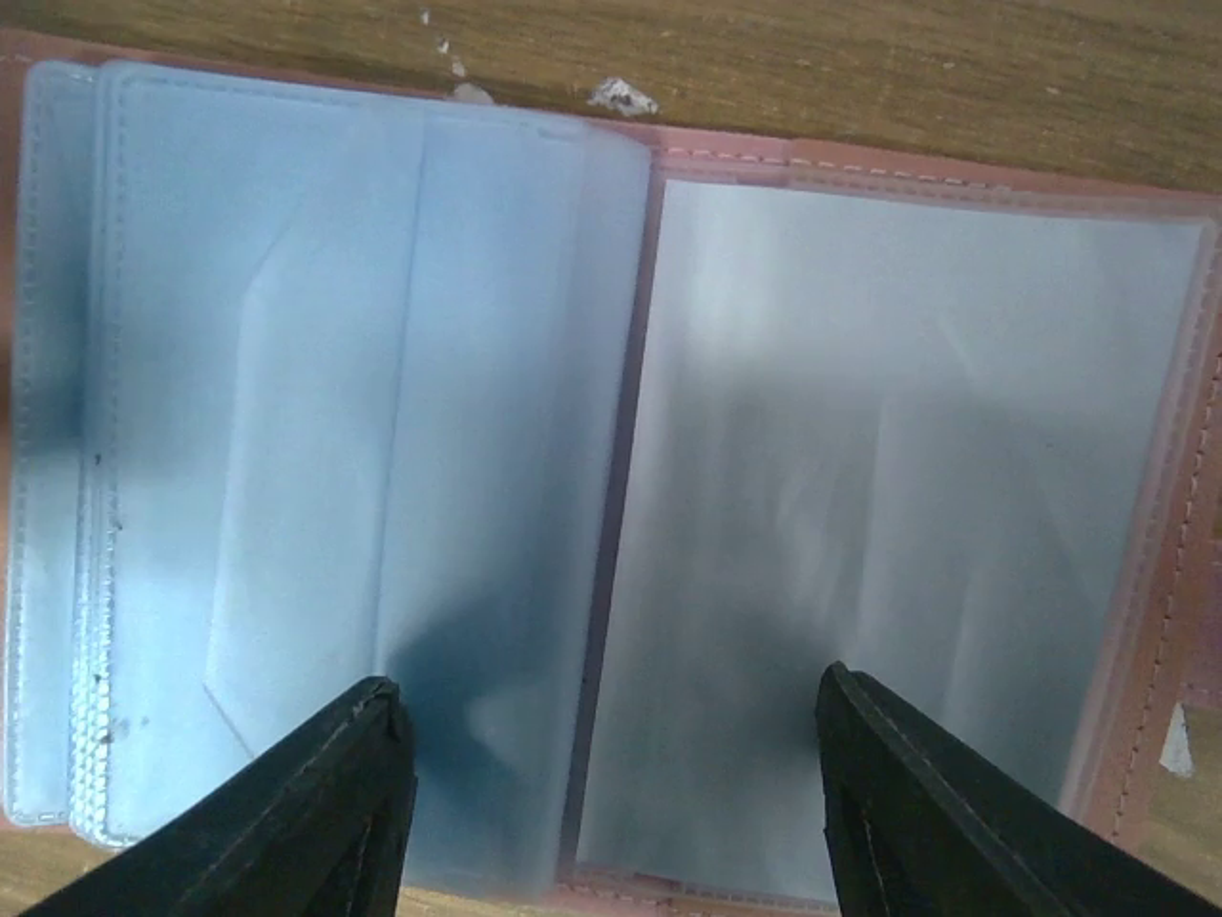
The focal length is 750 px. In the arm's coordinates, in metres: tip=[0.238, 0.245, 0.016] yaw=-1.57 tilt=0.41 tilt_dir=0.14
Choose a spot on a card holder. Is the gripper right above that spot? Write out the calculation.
Card holder: pixel (58, 142)
Spot straight below the gripper: (620, 701)
Error right in the picture ≈ -0.069 m
Error up in the picture ≈ 0.074 m
Picture right, in the arm's axes = (cos(yaw), sin(yaw)) = (cos(-1.57), sin(-1.57)) = (0.001, -1.000)
Picture up, in the arm's axes = (-sin(yaw), cos(yaw)) = (1.000, 0.001)
Move = error right × picture right + error up × picture up = -0.069 × (0.001, -1.000) + 0.074 × (1.000, 0.001) = (0.074, 0.069) m
Goal = tip + move = (0.238, 0.245) + (0.074, 0.069) = (0.312, 0.314) m
Distance to move = √(0.074² + 0.069²) = 0.101 m
Lined up (within 0.02 m)? 0.101 ≥ 0.02, so no
